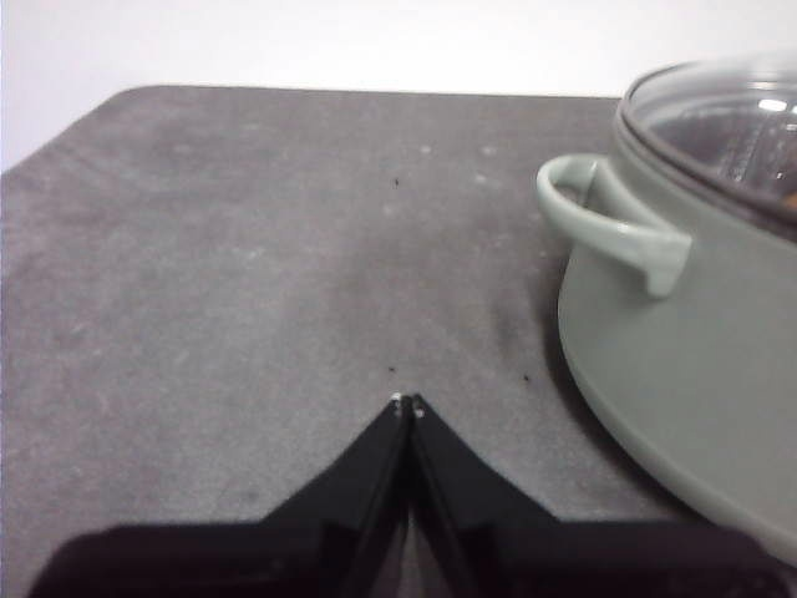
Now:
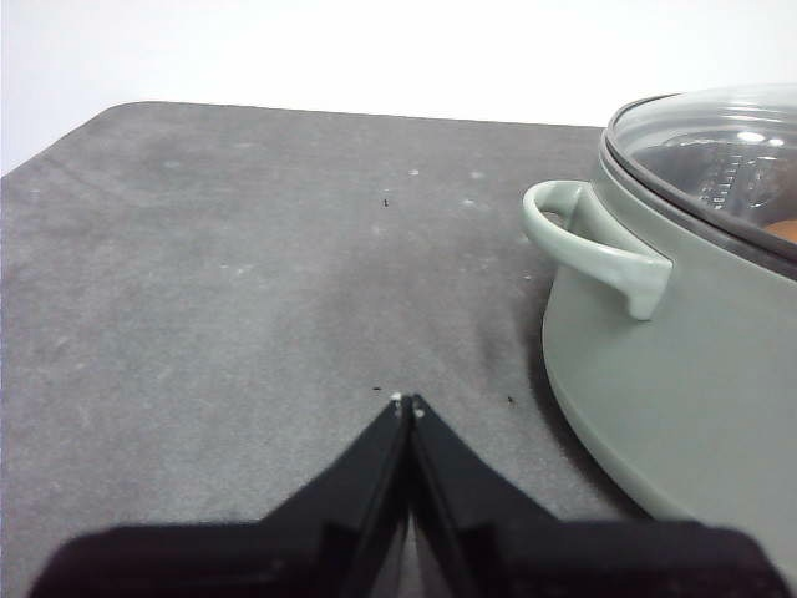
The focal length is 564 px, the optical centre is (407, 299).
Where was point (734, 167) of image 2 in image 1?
[754, 137]
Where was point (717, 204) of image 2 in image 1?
[737, 176]
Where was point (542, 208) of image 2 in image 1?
[556, 185]
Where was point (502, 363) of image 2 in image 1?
[517, 342]
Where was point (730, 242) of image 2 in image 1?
[751, 215]
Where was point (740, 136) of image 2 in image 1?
[760, 105]
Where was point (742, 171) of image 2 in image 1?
[763, 141]
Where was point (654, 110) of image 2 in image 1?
[672, 80]
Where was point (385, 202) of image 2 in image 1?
[396, 181]
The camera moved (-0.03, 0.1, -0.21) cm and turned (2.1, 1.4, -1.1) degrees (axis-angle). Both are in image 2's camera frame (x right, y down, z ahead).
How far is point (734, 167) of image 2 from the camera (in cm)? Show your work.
Match in image 1: (754, 137)
Lens distortion: small
With the camera's turn undone = (754, 137) rotated by (-2.1, -1.4, 1.1) degrees = (735, 168)
Disparity in x = 735 − 734 = 1 px, too small to triangulate
Depth ≈ 30.9 cm
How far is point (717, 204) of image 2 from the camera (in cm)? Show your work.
Match in image 1: (737, 176)
Lens distortion: small
With the camera's turn undone = (737, 176) rotated by (-2.1, -1.4, 1.1) degrees = (719, 205)
Disparity in x = 719 − 717 = 2 px, too small to triangulate
Depth ≈ 31.2 cm
